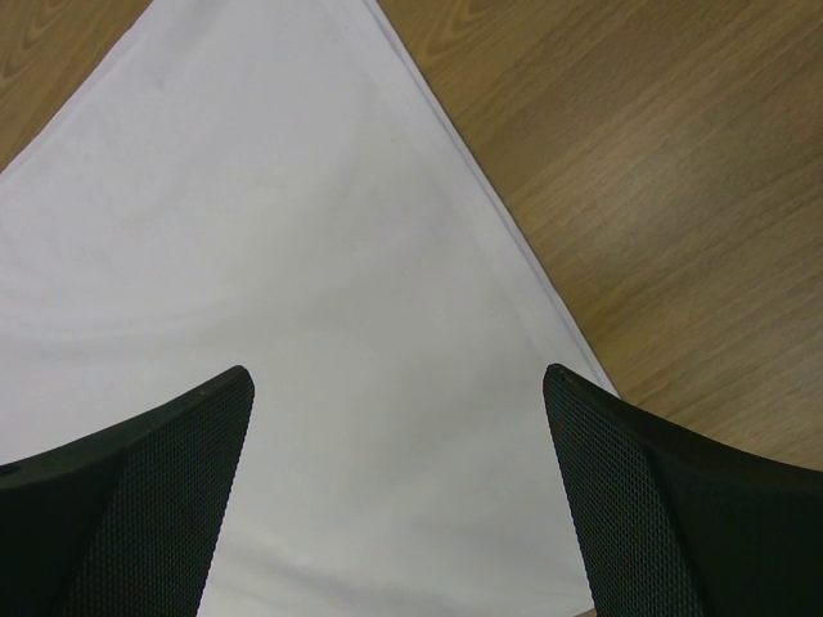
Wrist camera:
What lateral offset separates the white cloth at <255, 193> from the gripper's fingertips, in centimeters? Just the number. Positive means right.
-9.1
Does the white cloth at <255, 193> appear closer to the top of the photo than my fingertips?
yes
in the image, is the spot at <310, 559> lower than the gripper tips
yes
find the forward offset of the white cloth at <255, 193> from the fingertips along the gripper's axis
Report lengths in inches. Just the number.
6.9
